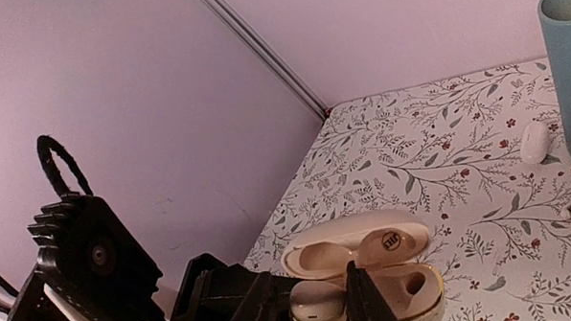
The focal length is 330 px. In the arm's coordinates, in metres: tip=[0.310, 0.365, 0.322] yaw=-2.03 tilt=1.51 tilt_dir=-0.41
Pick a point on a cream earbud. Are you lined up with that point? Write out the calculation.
Cream earbud: at (316, 301)
Spot straight below the gripper: (324, 290)
Offset right in the picture ≈ -0.003 m
Offset up in the picture ≈ -0.004 m
Picture right, in the arm's axes = (cos(yaw), sin(yaw)) = (cos(-2.03), sin(-2.03)) = (-0.443, -0.896)
Picture up, in the arm's axes = (-sin(yaw), cos(yaw)) = (0.896, -0.443)
Move = offset right × picture right + offset up × picture up = -0.003 × (-0.443, -0.896) + (-0.004) × (0.896, -0.443) = (-0.002, 0.004) m
Target = tip + move = (0.310, 0.365) + (-0.002, 0.004) = (0.308, 0.369) m
Length of the move = √((-0.002)² + 0.004²) = 0.004 m
Lined up (within 0.02 m)? 0.004 < 0.02, so yes
